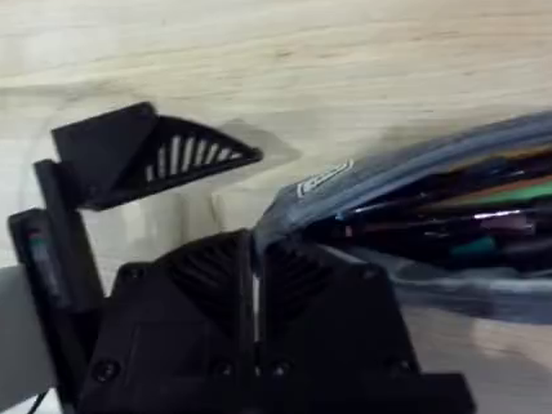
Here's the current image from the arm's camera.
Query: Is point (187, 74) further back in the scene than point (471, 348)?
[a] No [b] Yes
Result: [b]
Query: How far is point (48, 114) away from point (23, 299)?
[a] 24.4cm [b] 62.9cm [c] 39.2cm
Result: [a]
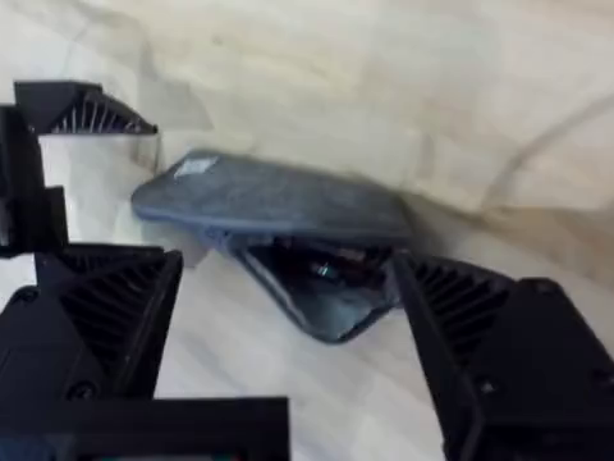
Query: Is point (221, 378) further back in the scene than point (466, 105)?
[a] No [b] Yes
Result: [b]
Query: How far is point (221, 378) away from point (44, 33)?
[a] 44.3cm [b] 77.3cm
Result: [a]
